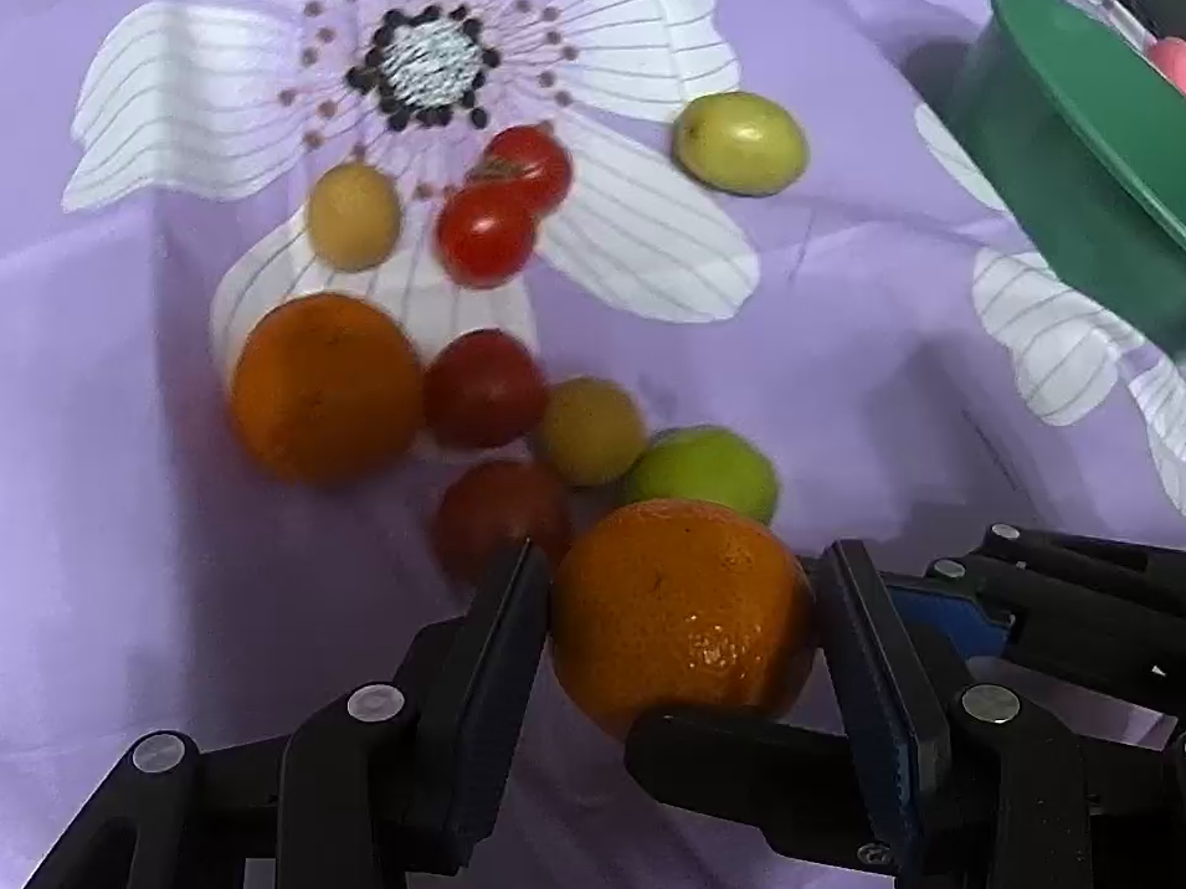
With a depth crop keeping only points closer than some threshold, which of the green fruit at pixel 707,476 or the orange at pixel 682,618 could be kept while the other is removed?
a) the green fruit
b) the orange
=> b)
Is it true that the orange at pixel 682,618 is closer to the camera than the green fruit at pixel 707,476?
a) no
b) yes
=> b)
